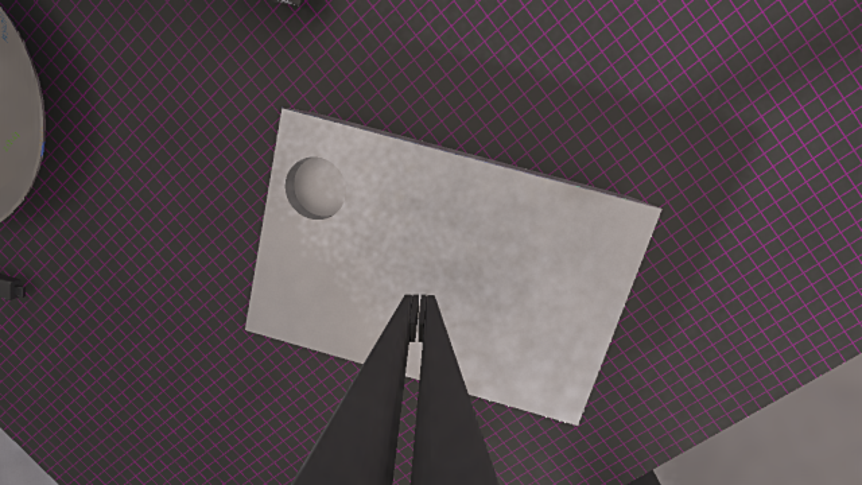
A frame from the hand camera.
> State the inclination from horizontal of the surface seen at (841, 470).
90 deg
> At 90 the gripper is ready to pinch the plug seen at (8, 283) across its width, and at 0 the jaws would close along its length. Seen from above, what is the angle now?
13 deg
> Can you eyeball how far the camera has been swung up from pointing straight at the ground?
14 deg
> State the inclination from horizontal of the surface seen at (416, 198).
0 deg
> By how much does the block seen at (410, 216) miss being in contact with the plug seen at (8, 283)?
19 centimetres
